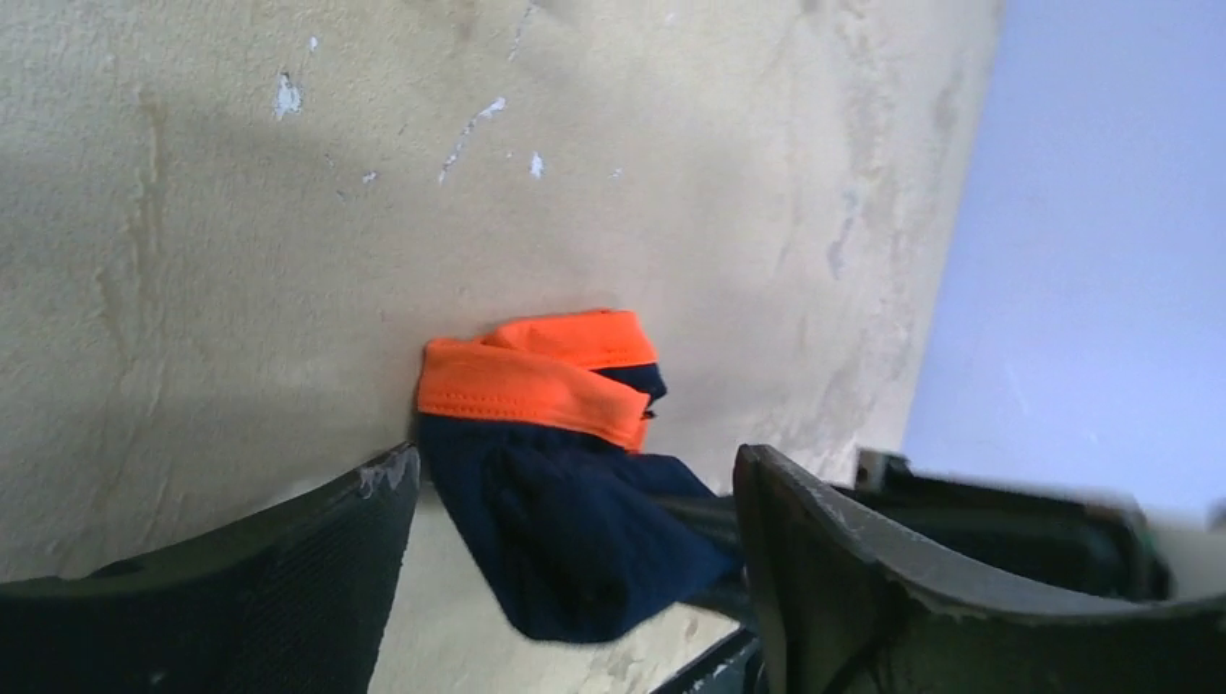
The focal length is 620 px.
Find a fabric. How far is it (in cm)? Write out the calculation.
Pixel: (538, 393)
Edge pixels: (505, 326), (632, 628)
Apparent size = √((632 - 505)² + (628 - 326)²) = 328 px
Real size ≈ 8.8 cm
Depth = focal length · real size / apparent size = 620 · 8.8 / 328 = 16.6 cm
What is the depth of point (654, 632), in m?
0.309
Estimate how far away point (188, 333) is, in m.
0.119
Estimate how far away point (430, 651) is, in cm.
18.9
